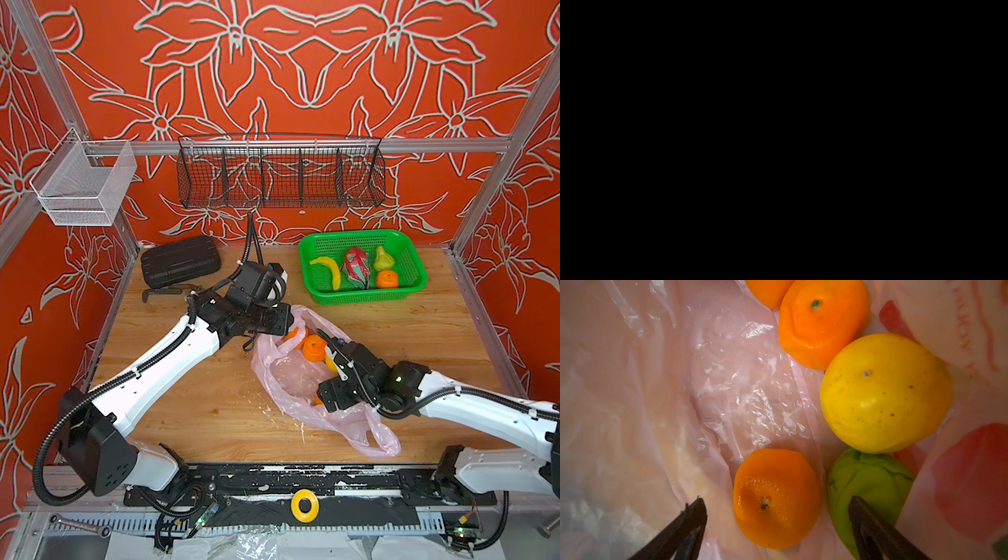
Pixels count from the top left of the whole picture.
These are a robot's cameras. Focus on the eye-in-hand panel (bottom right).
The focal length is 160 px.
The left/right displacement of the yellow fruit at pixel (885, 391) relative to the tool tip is 2.3 inches right.
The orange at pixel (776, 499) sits 0.9 inches from the gripper's fingertips.
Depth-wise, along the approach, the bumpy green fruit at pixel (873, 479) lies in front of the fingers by 0.5 inches.
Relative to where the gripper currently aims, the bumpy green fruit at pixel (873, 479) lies 2.4 inches right and 0.3 inches up.
